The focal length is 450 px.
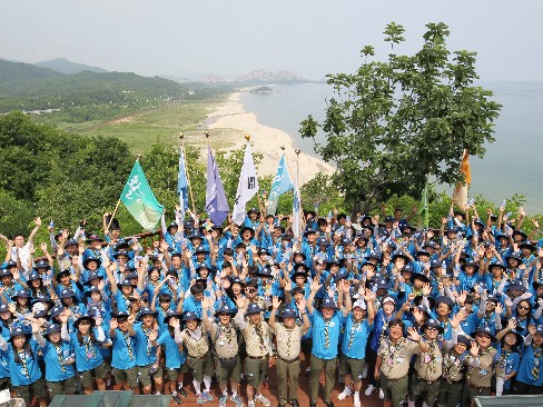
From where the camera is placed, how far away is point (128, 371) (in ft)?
22.8

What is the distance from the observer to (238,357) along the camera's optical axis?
7.18 meters

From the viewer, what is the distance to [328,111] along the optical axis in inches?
482

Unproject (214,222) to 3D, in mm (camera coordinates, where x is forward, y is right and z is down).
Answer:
(11457, -1470, 500)

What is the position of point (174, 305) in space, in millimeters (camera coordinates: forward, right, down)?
(7691, -1677, 1755)

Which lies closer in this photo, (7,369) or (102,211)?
(7,369)

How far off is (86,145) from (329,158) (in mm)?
31433

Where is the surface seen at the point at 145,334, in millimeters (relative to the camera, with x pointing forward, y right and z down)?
(6921, -1958, 2028)

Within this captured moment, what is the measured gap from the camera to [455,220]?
425 inches

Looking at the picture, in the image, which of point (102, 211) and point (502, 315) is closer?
point (502, 315)

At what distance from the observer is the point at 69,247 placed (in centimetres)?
928

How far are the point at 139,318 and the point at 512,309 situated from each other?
5907 mm

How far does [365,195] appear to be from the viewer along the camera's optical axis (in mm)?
13054

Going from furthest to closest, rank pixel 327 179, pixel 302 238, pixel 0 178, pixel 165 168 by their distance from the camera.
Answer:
pixel 0 178, pixel 165 168, pixel 327 179, pixel 302 238

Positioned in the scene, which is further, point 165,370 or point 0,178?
point 0,178

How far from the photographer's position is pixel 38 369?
6854mm

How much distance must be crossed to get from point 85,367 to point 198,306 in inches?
77.0

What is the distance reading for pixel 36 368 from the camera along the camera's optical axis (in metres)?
6.82

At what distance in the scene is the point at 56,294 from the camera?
8201mm

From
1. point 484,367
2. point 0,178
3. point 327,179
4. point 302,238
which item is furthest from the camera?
point 0,178

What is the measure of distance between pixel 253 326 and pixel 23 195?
96.6 ft

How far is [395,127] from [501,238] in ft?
12.8

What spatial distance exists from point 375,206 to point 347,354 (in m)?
6.97
